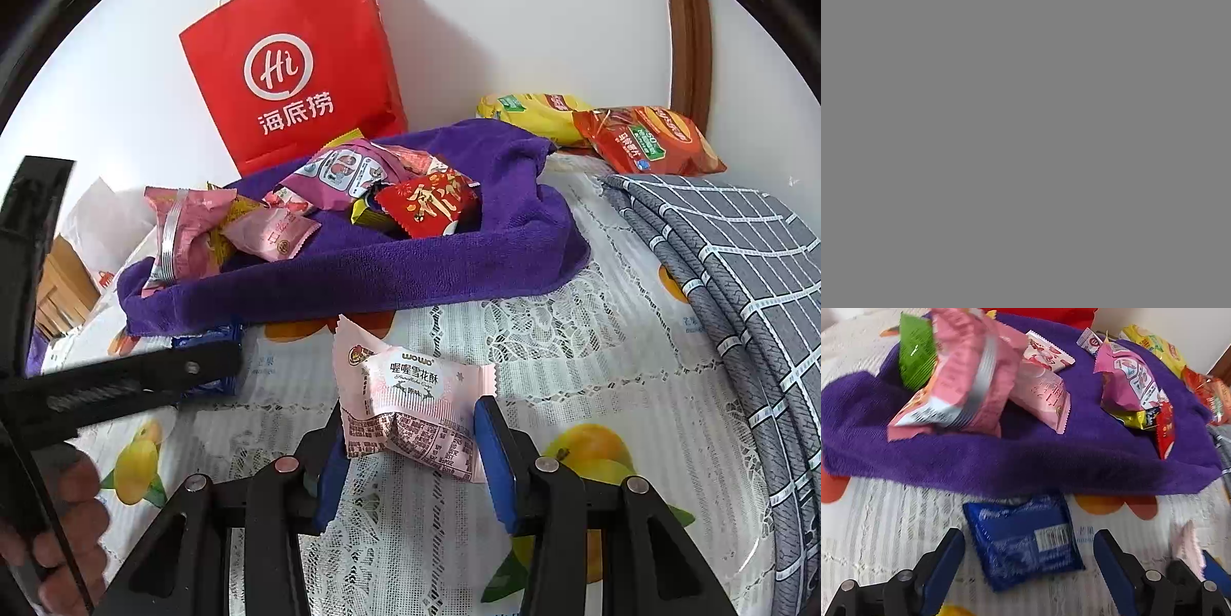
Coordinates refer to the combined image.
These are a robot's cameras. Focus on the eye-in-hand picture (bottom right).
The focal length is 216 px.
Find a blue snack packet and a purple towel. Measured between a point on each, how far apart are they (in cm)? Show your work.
Blue snack packet: at (1025, 540), depth ≈ 11.3 cm
Purple towel: at (997, 457), depth ≈ 11.1 cm
Gap in the image plane ≈ 4.7 cm
Depth gap = 11.3 − 11.1 = 0.2 cm
Total distance = √(gap in the image plane² + depth gap²) = √(4.7² + 0.2²) = 4.7 cm
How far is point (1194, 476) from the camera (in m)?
0.15
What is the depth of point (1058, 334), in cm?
23.0
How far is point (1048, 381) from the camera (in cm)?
17.1
